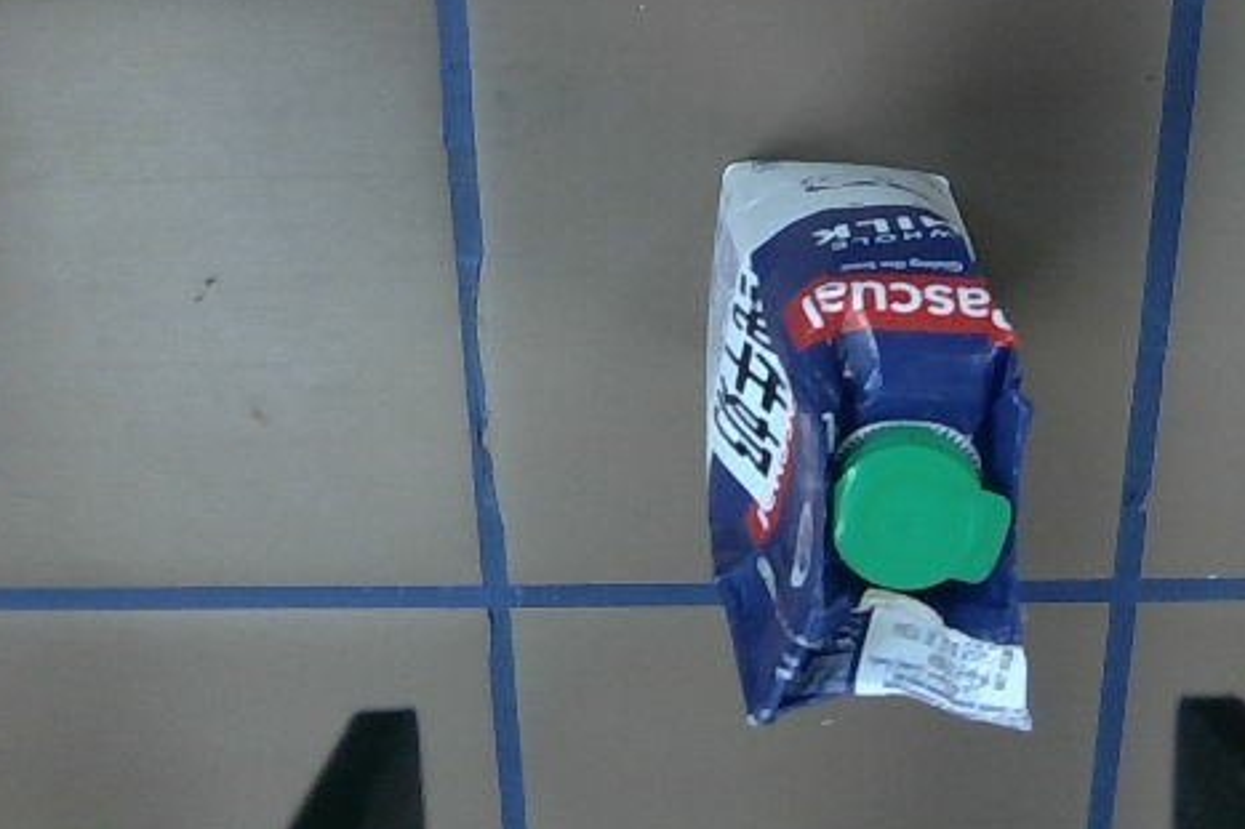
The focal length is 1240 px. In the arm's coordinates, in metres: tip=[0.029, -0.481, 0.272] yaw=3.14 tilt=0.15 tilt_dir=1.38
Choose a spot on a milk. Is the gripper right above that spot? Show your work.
Milk: pixel (870, 443)
Spot straight below the gripper: (764, 357)
Error right in the picture: about 0.020 m
Error up in the picture: about 0.002 m
Picture right, in the arm's axes = (cos(yaw), sin(yaw)) = (cos(3.14), sin(3.14)) = (-1.000, 0.002)
Picture up, in the arm's axes = (-sin(yaw), cos(yaw)) = (-0.002, -1.000)
Move = error right * picture right + error up * picture up = 0.020 * (-1.000, 0.002) + 0.002 * (-0.002, -1.000) = (-0.020, -0.002) m
Target = tip + move = (0.029, -0.481) + (-0.020, -0.002) = (0.009, -0.483) m
Distance to move = sqrt((-0.020)^2 + (-0.002)^2) = 0.02010 m
Lined up (within 0.02 m)? 0.02010 >= 0.02, so no
